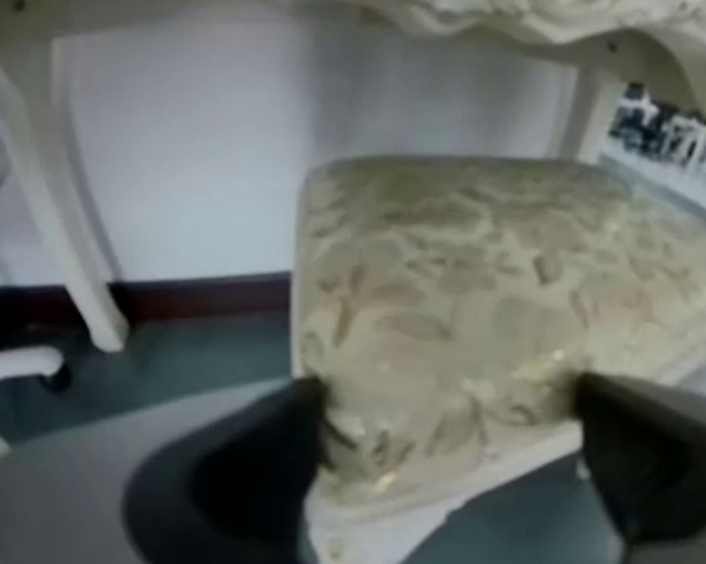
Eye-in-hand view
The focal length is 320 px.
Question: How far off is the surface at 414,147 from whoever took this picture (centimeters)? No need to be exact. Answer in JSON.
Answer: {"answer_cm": 51}

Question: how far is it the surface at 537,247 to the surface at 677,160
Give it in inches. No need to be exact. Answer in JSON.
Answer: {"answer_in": 237}

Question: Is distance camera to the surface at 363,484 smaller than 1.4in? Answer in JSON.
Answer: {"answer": false}

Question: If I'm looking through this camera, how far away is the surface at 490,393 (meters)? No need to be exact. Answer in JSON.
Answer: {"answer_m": 0.08}

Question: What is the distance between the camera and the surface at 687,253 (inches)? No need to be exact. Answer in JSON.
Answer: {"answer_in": 4}

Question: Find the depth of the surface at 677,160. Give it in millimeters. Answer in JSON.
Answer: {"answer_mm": 3078}

